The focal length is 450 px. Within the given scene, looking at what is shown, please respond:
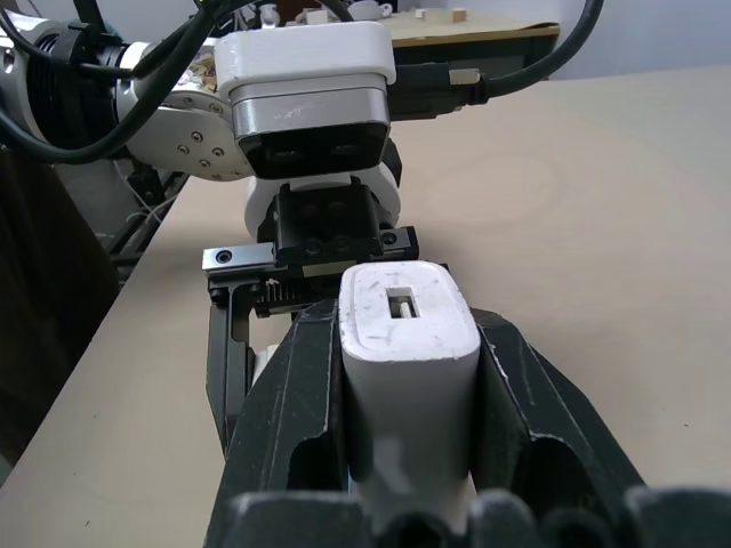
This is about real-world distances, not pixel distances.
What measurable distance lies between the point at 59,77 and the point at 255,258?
0.439ft

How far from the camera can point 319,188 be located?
17.0 centimetres

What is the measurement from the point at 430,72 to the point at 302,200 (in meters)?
0.062

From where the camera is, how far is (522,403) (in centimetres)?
6.1

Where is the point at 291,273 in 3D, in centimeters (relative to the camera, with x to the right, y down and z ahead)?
(-2.4, 0.0, 16.4)

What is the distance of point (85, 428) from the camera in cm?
17.3

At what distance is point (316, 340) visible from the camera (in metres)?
0.073

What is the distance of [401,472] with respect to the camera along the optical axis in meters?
0.075

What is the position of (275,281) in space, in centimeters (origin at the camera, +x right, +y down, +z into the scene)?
(-3.1, 0.3, 17.1)

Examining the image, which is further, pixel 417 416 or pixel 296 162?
pixel 296 162

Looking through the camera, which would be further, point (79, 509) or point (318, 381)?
point (79, 509)

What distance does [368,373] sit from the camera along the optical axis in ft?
0.220

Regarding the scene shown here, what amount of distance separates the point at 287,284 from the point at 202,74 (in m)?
0.110

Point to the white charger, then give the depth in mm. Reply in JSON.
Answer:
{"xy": [409, 344], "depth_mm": 69}

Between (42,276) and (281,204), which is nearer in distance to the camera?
(281,204)

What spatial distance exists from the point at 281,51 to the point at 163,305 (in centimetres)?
17.2

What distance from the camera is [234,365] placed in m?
0.142

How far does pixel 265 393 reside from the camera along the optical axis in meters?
0.063
